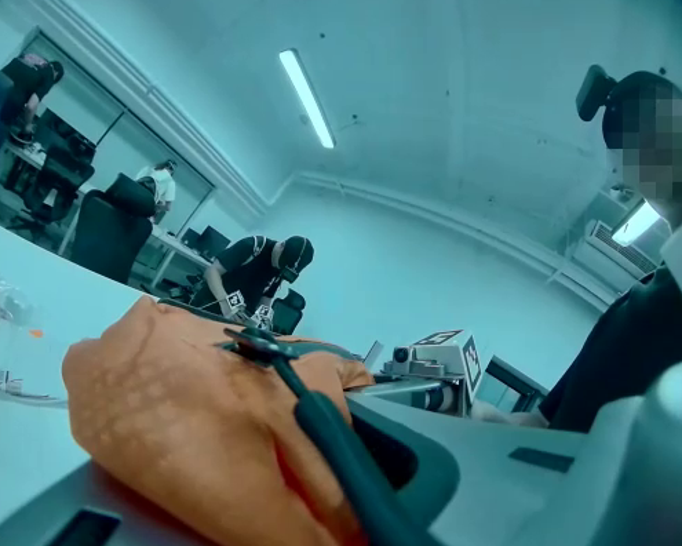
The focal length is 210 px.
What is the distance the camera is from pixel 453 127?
1825mm

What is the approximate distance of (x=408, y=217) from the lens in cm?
265.6

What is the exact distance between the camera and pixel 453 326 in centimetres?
205.0

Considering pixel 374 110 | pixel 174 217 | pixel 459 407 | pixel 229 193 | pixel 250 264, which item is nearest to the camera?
pixel 459 407

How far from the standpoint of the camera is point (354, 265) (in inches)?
102.00

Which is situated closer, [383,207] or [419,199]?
[419,199]

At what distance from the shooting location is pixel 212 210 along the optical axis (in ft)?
9.507

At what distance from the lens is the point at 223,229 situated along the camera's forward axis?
3129mm

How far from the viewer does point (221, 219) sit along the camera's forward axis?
10.017 ft

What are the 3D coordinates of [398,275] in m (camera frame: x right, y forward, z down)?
(0.675, 2.410, 0.020)

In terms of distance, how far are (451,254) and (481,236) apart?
397 millimetres

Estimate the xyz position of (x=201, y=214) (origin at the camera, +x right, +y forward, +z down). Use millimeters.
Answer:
(-2114, 2776, -946)

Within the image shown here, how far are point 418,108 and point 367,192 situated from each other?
3.908ft

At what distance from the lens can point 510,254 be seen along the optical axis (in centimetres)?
198.5

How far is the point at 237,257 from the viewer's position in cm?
107.9

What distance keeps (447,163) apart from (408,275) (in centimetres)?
138.6

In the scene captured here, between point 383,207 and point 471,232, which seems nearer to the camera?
point 471,232

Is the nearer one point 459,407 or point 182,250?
point 459,407

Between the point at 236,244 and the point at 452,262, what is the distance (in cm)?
223.6

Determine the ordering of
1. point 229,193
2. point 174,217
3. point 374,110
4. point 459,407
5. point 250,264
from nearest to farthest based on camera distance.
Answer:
point 459,407 → point 250,264 → point 374,110 → point 174,217 → point 229,193

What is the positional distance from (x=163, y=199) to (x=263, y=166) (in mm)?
1777

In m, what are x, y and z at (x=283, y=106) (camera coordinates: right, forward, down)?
(-0.772, 2.530, -2.410)

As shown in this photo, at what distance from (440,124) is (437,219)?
1049mm
